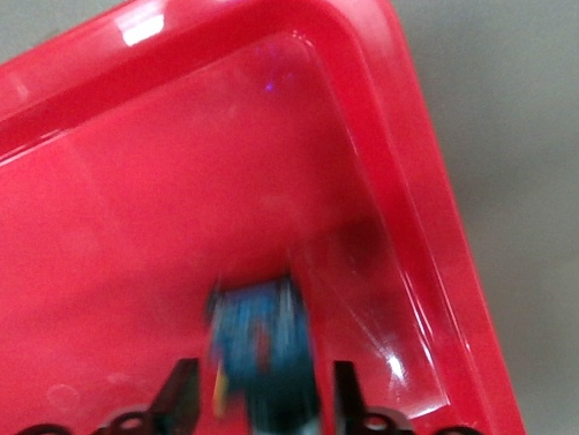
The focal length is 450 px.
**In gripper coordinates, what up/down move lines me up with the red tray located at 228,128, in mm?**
Shift 94 mm up.

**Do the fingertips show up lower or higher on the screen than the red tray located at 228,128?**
The fingertips are lower in the shot.

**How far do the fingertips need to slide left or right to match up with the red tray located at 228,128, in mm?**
Estimate: 14 mm left.

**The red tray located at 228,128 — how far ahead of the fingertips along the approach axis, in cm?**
Something like 1 cm.

